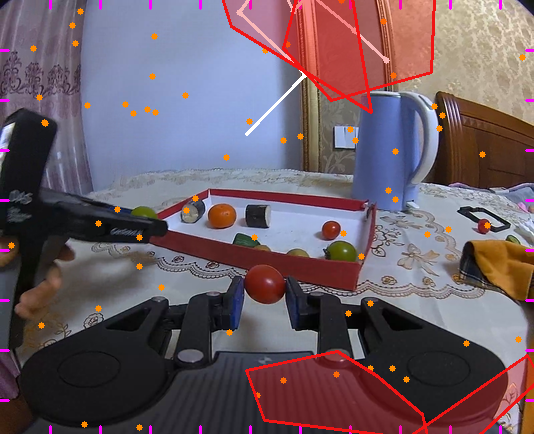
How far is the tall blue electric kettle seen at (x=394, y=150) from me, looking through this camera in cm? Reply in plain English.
The depth of the tall blue electric kettle seen at (x=394, y=150) is 40.5cm.

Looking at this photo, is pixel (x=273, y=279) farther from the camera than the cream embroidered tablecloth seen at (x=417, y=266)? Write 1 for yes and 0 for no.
0

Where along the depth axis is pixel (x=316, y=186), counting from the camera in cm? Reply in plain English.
In this image, the depth of pixel (x=316, y=186) is roughly 60.8cm.

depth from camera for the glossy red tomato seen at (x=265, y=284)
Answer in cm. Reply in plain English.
Relative to the camera, the glossy red tomato seen at (x=265, y=284) sits at a depth of 13.1cm.

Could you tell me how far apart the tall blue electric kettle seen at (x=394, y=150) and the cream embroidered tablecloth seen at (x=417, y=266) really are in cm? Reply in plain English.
The tall blue electric kettle seen at (x=394, y=150) and the cream embroidered tablecloth seen at (x=417, y=266) are 24.1cm apart.

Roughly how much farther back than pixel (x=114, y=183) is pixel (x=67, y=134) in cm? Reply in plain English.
Taking pixel (x=114, y=183) as the reference, pixel (x=67, y=134) is farther away by 21.4cm.

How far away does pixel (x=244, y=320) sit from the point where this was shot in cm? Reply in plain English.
The camera sees pixel (x=244, y=320) at a depth of 21.6cm.

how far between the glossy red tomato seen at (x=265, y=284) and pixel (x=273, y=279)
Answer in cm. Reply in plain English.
Straight-line distance, the glossy red tomato seen at (x=265, y=284) to pixel (x=273, y=279): 0.5cm.

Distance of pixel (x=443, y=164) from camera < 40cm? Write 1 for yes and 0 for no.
0

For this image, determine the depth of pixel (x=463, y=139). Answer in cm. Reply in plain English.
From where the picture was taken, pixel (x=463, y=139) is about 79.6cm away.

